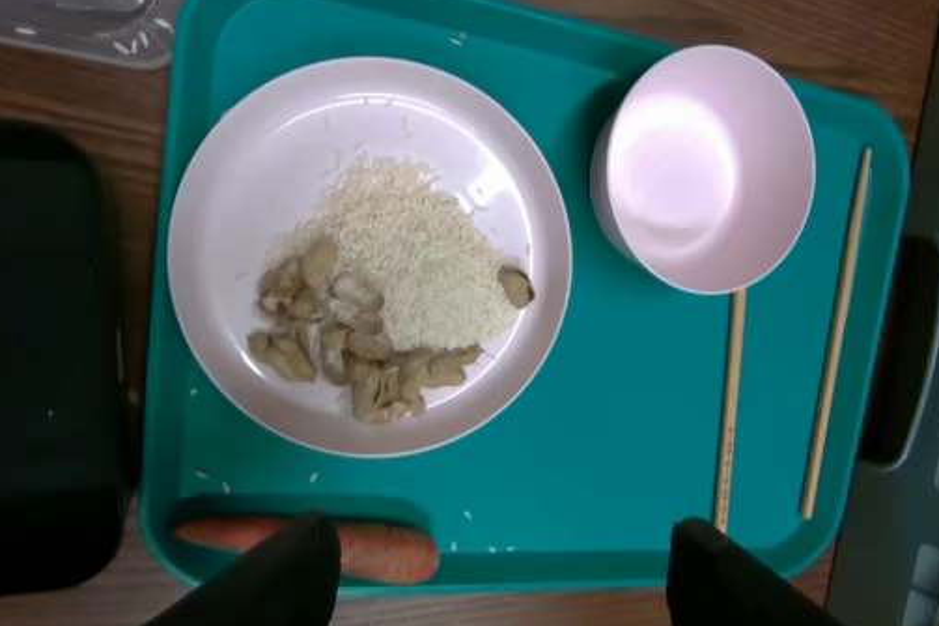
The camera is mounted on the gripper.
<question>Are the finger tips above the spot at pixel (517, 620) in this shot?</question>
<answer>yes</answer>
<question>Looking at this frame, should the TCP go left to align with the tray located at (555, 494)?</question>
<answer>no</answer>
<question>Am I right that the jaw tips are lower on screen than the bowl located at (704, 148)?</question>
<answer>yes</answer>
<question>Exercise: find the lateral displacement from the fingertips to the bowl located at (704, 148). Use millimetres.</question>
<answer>right by 112 millimetres</answer>
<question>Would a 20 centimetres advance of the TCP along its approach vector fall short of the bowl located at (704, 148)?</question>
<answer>yes</answer>
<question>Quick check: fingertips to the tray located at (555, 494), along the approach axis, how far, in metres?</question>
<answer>0.20 metres</answer>
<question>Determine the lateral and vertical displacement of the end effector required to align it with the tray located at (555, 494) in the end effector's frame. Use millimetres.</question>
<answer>right by 29 millimetres and down by 168 millimetres</answer>
